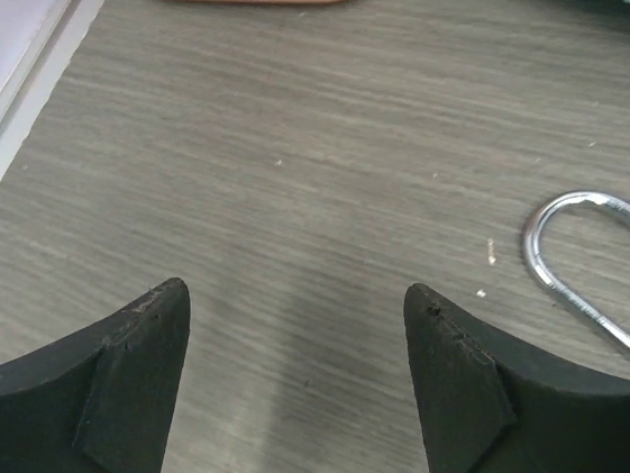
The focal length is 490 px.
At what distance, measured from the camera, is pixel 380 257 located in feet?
0.674

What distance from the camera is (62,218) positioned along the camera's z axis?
24.1 centimetres

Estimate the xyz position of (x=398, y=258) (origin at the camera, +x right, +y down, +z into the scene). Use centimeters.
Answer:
(3.5, 0.9, 20.4)

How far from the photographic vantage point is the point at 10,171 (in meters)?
0.258

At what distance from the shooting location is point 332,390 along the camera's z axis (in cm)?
19.1

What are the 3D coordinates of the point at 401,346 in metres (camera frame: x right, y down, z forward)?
(0.034, 0.043, 0.192)

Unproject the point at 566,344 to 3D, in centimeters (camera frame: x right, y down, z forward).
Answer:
(9.4, 4.0, 18.2)

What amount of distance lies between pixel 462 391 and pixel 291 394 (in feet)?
0.359

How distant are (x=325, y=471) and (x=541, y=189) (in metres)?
0.142

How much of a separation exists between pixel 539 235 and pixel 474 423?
127 millimetres

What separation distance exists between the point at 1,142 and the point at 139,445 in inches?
9.27

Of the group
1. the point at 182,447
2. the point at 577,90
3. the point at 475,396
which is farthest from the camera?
the point at 577,90

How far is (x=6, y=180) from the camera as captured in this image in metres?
0.256

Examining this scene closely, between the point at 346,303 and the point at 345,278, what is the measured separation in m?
0.011

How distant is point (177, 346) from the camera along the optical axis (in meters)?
0.135

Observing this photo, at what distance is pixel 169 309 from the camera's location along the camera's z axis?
12.6 cm

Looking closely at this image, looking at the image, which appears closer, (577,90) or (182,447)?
(182,447)

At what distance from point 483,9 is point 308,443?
0.706 feet

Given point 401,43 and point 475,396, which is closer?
point 475,396

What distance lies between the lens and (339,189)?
0.219 m

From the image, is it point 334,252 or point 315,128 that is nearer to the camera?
point 334,252

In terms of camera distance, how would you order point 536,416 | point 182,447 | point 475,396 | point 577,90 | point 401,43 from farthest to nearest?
1. point 401,43
2. point 577,90
3. point 182,447
4. point 475,396
5. point 536,416

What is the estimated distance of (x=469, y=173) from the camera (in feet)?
0.692
